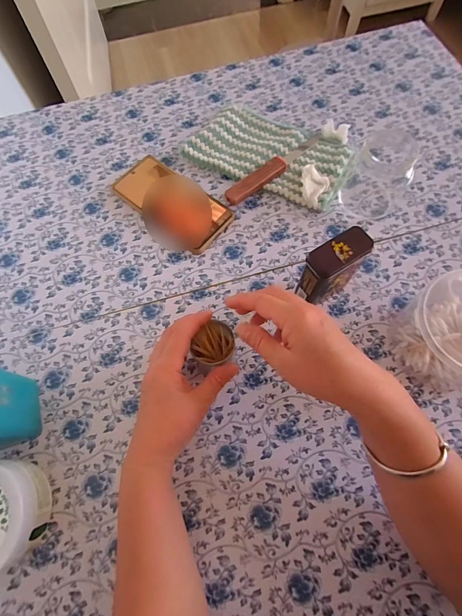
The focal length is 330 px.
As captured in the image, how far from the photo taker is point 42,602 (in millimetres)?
280

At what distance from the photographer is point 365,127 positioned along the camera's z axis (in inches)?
19.55

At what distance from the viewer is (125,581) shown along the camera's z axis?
0.231 m

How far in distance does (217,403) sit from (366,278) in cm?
23.0

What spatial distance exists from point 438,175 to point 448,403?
30.9 centimetres

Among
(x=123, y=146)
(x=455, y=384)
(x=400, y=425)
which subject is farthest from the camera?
(x=123, y=146)

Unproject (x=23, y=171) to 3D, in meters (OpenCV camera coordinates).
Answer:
(-0.312, -0.205, 0.479)

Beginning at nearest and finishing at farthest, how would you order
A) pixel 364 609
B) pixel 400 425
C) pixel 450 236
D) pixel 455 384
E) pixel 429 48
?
pixel 400 425
pixel 364 609
pixel 455 384
pixel 450 236
pixel 429 48

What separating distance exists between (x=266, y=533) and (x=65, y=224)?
43.6 centimetres

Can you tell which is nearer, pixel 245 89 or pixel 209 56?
pixel 245 89

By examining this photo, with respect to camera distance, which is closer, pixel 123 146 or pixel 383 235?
pixel 383 235

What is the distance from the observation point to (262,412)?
343mm

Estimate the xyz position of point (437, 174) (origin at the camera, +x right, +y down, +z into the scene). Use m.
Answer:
(0.285, -0.185, 0.462)

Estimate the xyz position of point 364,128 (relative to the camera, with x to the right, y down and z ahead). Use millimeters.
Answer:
(198, -268, 496)

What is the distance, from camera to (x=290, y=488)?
0.317m

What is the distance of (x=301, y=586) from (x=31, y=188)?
575mm

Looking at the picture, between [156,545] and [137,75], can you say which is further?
[137,75]

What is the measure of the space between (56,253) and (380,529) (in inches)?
18.63

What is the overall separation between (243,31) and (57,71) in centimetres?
134.7

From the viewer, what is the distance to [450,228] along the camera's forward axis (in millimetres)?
427

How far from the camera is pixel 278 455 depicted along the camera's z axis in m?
0.328

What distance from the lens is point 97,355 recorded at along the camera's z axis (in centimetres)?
36.6

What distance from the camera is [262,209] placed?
1.455 feet
